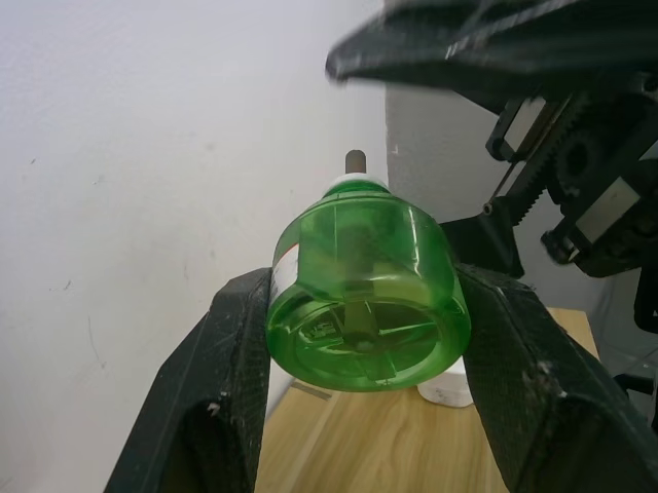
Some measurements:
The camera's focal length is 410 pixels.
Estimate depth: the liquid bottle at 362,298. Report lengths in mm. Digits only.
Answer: 73
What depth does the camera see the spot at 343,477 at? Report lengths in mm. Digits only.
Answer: 302
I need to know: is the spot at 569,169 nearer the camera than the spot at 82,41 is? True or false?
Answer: true
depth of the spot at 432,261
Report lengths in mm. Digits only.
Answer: 79
